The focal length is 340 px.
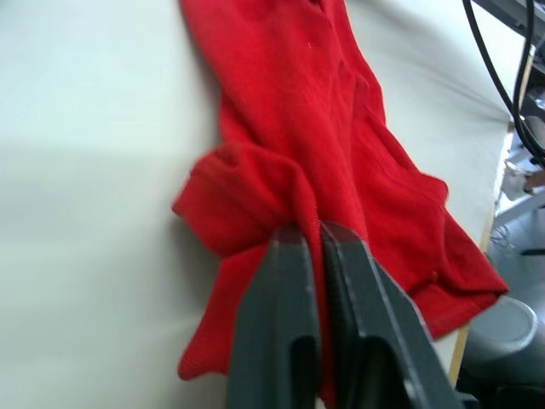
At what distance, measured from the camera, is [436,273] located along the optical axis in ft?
0.459

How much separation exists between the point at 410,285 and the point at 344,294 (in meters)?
0.088

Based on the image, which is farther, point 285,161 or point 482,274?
point 482,274

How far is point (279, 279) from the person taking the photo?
65 mm

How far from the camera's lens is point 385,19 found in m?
0.325

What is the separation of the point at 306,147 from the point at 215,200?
0.035 metres

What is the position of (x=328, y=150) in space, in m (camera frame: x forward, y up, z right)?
(0.111, 0.018, 0.018)

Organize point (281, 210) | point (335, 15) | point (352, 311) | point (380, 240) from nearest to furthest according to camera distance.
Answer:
point (352, 311)
point (281, 210)
point (380, 240)
point (335, 15)

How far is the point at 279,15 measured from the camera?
6.81 inches

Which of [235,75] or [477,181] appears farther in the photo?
[477,181]

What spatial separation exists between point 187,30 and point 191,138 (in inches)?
3.27

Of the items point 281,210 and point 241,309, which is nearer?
point 241,309

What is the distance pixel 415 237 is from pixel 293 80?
0.084 metres

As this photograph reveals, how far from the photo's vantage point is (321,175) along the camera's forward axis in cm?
10.5

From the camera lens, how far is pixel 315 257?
0.075 meters

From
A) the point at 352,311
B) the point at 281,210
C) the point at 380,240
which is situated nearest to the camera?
the point at 352,311

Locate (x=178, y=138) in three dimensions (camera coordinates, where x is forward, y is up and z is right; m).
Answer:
(0.154, 0.030, -0.043)

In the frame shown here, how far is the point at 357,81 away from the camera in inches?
7.45

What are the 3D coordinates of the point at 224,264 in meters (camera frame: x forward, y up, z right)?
(0.102, -0.018, -0.015)

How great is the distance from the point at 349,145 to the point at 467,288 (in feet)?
0.265

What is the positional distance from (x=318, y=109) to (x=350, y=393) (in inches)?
3.86

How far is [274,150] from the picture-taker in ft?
0.387

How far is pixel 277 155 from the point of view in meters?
0.106
